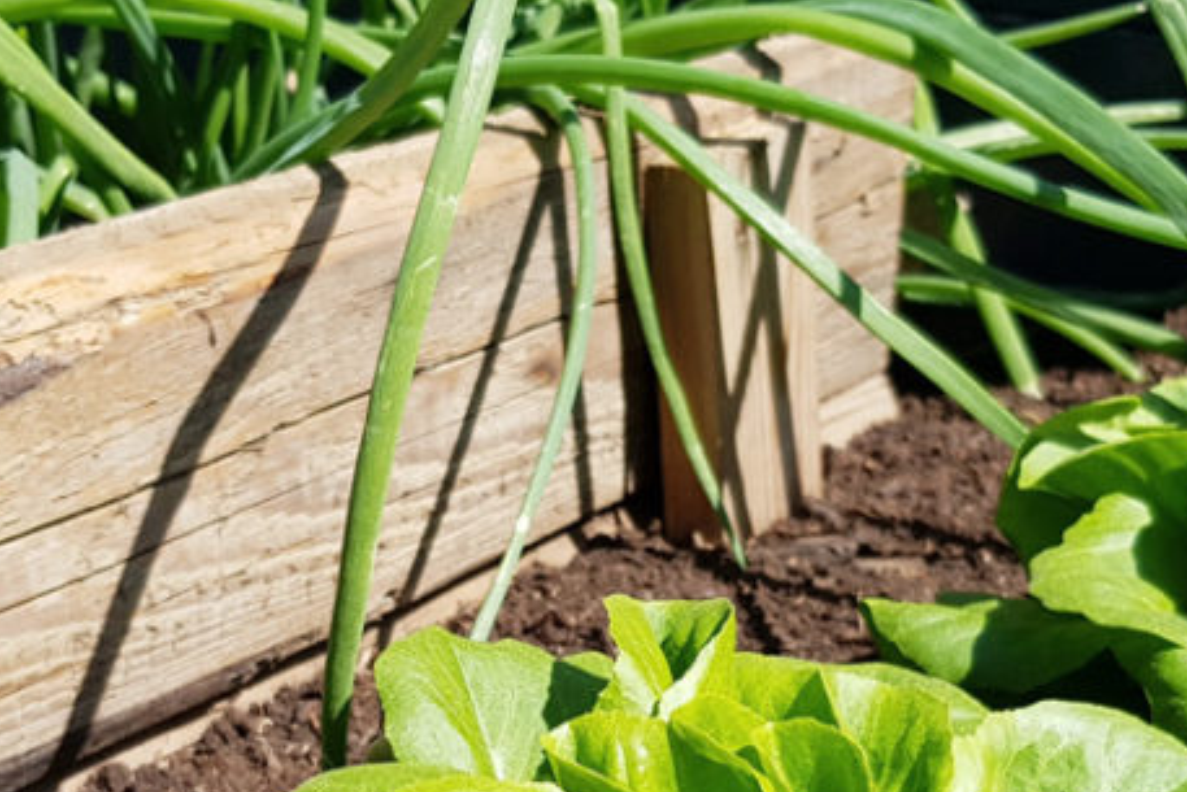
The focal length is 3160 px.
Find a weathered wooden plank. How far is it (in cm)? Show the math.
Pixel: (733, 344)
Endpoints: (728, 141), (738, 533)
Apparent size = sqrt((738 - 728)^2 + (533 - 141)^2) = 392 px
Real size ≈ 11.6 cm
Distance from the camera = focal length * real size / apparent size = 3160 * 11.6 / 392 = 93.5 cm
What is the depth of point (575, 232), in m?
0.875
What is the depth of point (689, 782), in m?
0.613
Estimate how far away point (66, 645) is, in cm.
77.4
